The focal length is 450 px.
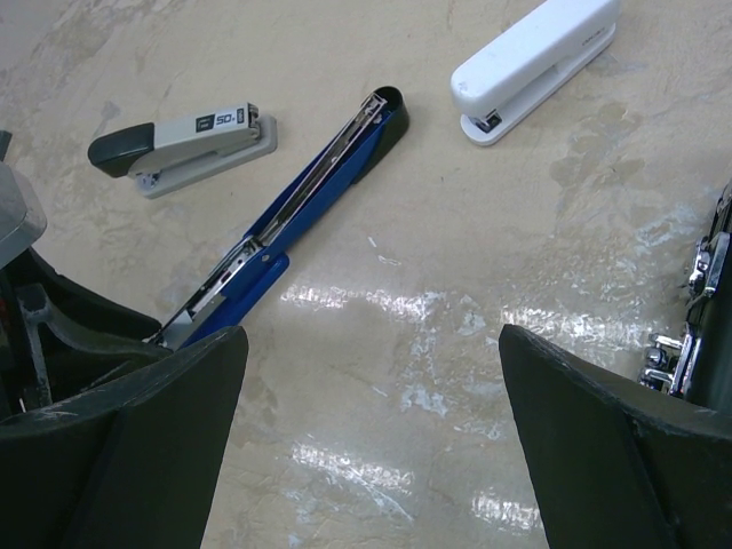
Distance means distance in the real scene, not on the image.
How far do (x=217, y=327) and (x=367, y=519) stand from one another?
17.0cm

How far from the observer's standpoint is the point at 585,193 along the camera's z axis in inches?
10.23

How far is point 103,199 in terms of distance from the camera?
1.449ft

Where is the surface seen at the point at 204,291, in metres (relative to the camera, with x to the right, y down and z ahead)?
(-0.124, 0.007, 0.326)

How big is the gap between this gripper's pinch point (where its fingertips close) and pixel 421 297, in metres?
0.141

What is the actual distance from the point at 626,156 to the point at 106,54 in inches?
20.99

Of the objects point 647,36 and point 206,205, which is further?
point 206,205

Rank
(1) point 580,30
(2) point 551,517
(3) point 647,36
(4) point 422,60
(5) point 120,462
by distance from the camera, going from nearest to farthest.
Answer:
(5) point 120,462
(2) point 551,517
(1) point 580,30
(3) point 647,36
(4) point 422,60

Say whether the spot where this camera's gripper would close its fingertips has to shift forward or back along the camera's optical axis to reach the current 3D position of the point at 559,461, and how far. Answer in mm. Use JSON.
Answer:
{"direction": "back", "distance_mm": 48}

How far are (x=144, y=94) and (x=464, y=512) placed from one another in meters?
0.470

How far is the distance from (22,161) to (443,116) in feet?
1.656

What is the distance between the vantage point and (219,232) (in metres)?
0.369

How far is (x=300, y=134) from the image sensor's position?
0.356 meters

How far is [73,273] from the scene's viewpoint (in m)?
0.436

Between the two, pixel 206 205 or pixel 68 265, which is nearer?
pixel 206 205

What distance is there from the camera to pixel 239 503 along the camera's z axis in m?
0.309

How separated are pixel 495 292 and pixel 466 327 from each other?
28mm

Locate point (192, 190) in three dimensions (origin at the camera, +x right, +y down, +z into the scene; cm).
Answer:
(-16.0, -8.0, 39.2)

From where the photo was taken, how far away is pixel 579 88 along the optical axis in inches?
10.77

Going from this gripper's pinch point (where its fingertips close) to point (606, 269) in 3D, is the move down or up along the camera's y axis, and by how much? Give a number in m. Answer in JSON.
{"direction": "up", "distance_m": 0.025}

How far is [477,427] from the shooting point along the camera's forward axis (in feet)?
0.843

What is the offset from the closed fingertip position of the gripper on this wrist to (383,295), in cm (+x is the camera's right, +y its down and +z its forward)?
(0.7, -0.9, 14.8)

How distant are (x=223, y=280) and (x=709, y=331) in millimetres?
281

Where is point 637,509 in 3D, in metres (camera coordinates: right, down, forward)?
(0.042, 0.037, 0.071)

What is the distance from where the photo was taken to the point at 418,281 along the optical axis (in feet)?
0.951

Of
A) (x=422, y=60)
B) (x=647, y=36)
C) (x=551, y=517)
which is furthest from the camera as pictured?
(x=422, y=60)
